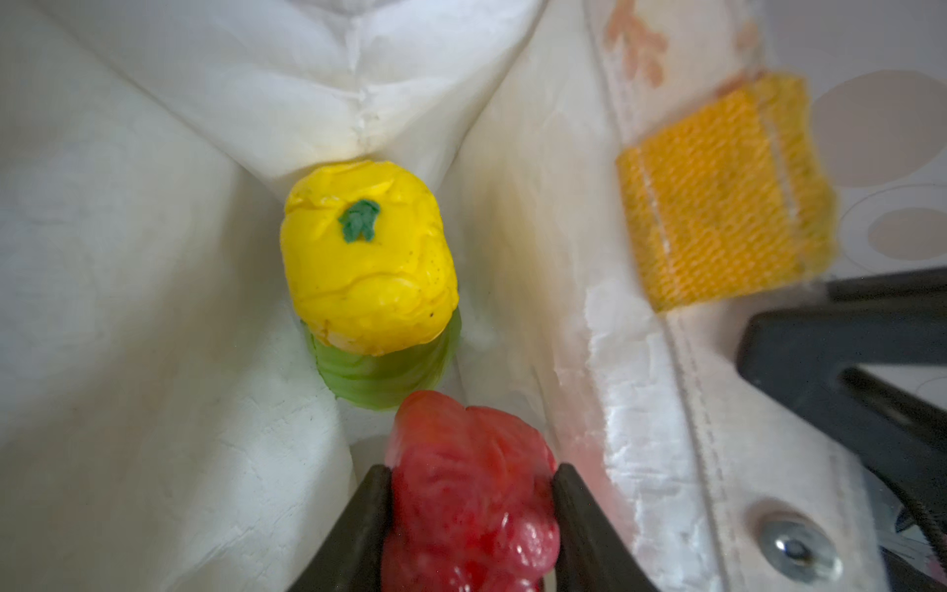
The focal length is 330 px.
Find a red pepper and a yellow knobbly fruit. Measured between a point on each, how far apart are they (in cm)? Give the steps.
Red pepper: at (475, 529), depth ≈ 7.1 cm
Yellow knobbly fruit: at (363, 243), depth ≈ 9.7 cm
Gap across the image ≈ 7.0 cm
Depth gap = 9.7 - 7.1 = 2.6 cm
Total distance = sqrt(gap across the image^2 + depth gap^2) = sqrt(7.0^2 + 2.6^2) = 7.5 cm
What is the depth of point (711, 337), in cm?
8.0
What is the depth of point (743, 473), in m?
0.084
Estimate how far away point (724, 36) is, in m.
0.065
